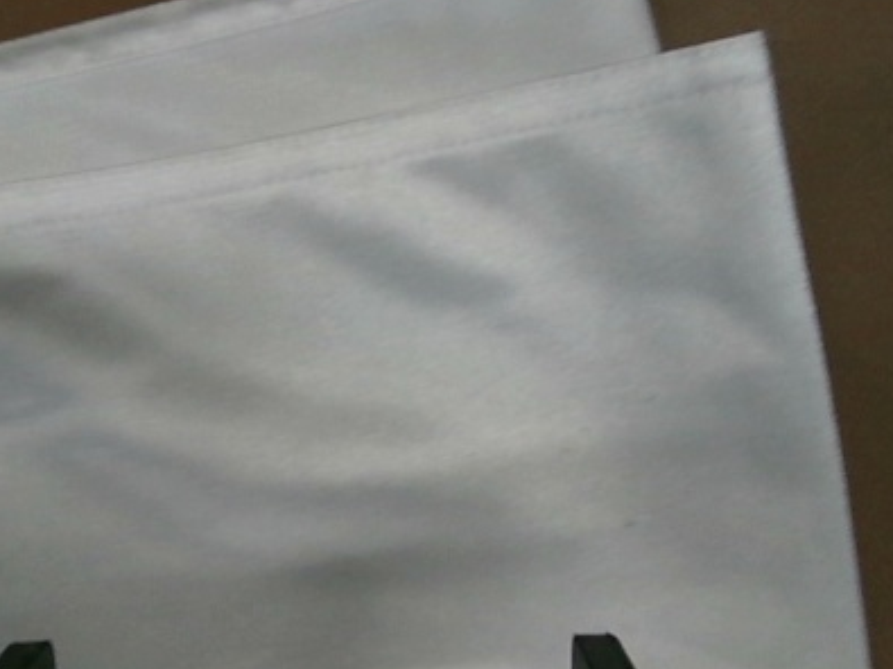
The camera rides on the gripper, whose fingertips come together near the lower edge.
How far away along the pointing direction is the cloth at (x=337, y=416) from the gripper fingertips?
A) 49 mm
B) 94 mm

A

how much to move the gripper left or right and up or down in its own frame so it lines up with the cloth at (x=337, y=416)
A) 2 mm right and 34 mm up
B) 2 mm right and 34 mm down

A

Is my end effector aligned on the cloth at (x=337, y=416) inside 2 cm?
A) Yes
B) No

B

